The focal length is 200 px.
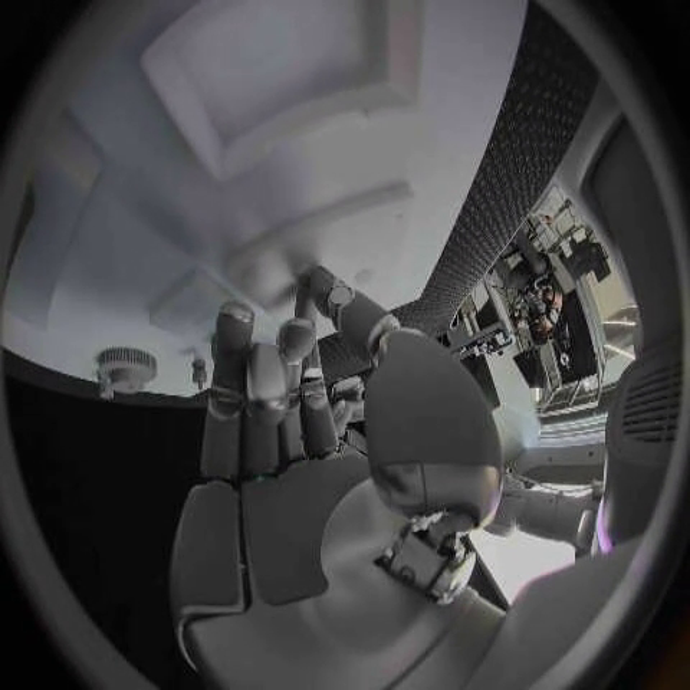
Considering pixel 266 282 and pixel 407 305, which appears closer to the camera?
pixel 266 282

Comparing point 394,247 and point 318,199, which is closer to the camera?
point 318,199

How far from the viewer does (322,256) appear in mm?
115

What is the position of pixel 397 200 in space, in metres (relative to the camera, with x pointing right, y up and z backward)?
(0.031, 0.062, -0.090)

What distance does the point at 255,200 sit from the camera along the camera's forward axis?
0.07m

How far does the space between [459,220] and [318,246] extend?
0.12 m

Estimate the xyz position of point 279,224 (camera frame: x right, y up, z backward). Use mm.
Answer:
(-31, 49, -89)

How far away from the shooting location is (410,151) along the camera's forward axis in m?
0.07

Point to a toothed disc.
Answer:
(122, 371)

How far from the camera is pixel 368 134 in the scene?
2.43 inches

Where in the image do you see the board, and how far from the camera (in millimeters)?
[288, 174], 68 millimeters

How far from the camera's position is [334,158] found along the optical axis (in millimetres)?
68

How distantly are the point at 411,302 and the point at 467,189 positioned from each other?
0.17m

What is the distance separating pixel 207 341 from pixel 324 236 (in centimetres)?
12.8

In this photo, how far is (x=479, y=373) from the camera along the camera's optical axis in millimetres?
1087

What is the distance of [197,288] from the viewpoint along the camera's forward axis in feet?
0.32

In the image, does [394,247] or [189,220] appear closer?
[189,220]

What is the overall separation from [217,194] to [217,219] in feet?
0.04

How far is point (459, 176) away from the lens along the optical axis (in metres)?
0.09
